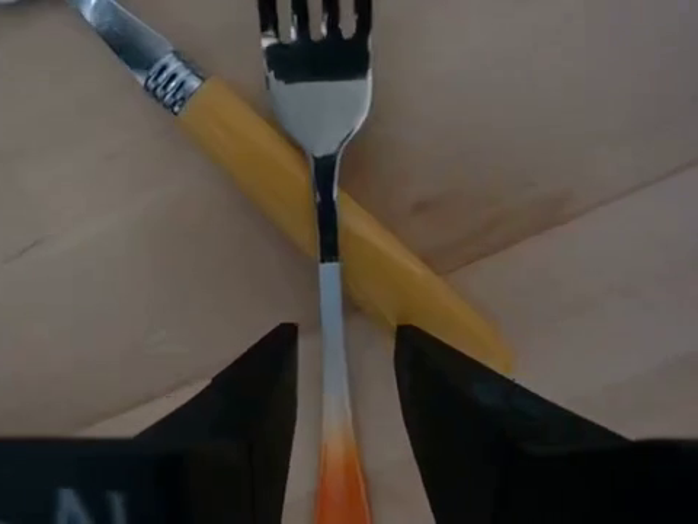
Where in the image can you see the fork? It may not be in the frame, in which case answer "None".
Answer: <323, 219>
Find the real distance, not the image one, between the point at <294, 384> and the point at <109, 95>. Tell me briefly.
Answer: Best guess: 3.0 inches.
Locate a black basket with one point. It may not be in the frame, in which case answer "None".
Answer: None
